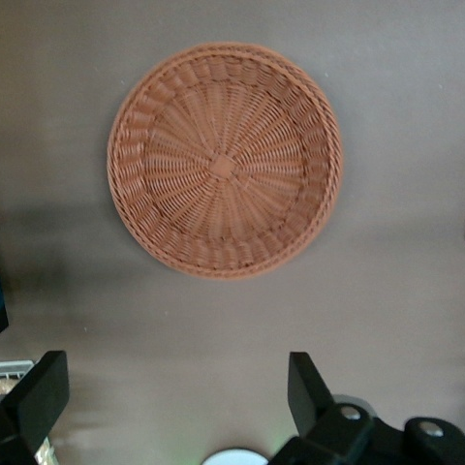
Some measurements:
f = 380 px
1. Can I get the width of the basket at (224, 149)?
0.292 m
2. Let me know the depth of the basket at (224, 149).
0.505 m
